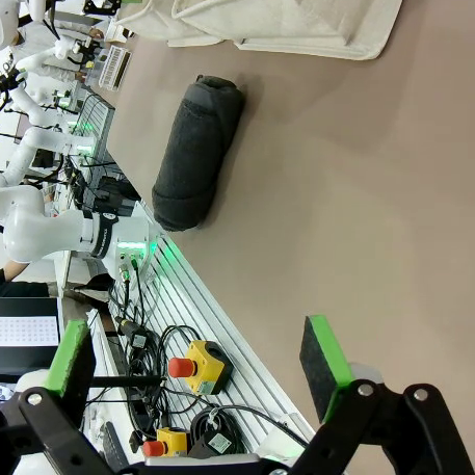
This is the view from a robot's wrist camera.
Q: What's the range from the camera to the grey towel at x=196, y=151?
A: Approximately 47 cm.
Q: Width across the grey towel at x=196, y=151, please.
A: Approximately 8 cm.
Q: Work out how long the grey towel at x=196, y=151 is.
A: Approximately 21 cm.
